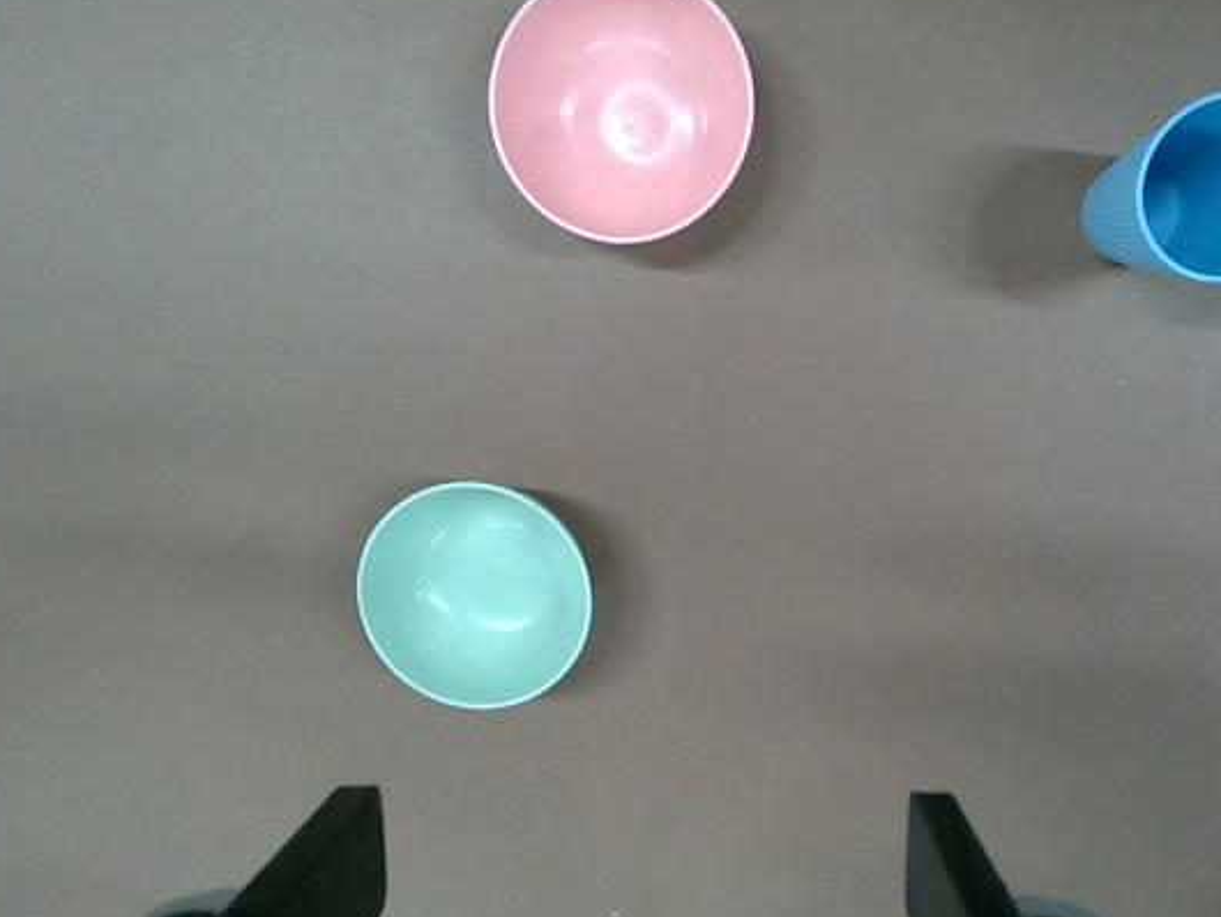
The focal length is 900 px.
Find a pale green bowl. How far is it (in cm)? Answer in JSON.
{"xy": [475, 597], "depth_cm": 56.0}
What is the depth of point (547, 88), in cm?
47.4
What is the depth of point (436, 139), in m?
0.51
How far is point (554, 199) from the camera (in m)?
0.47
